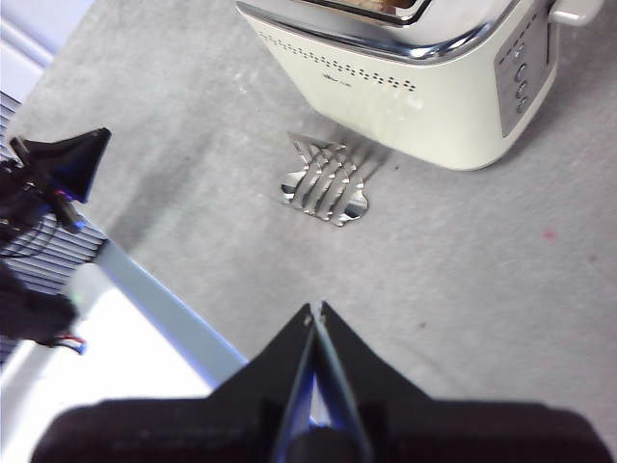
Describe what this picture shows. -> A cream and silver toaster stands on a grey surface near a small slotted metal object, with a dark gripper at the bottom edge and blurry dark robotic parts on the left.
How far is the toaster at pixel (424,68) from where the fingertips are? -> About 220 mm from the toaster at pixel (424,68).
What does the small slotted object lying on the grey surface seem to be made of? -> It seems to be made of shiny metal.
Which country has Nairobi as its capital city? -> Nairobi is the capital of Kenya.
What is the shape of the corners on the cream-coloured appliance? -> Its corners are rounded.
